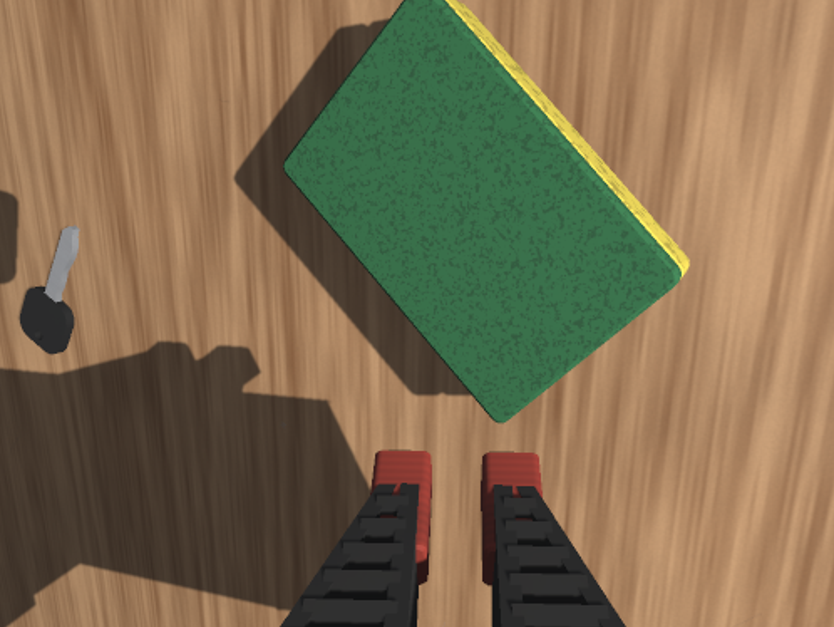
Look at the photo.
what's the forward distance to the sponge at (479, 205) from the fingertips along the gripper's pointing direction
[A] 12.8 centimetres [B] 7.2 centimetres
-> B
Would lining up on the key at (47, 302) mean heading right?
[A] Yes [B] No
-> B
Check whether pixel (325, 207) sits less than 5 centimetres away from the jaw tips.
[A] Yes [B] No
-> B
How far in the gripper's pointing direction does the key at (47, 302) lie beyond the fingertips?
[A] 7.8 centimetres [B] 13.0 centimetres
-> B
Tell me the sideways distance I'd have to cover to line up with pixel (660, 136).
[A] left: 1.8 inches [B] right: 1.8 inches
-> B
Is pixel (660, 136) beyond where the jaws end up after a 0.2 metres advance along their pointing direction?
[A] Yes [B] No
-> B
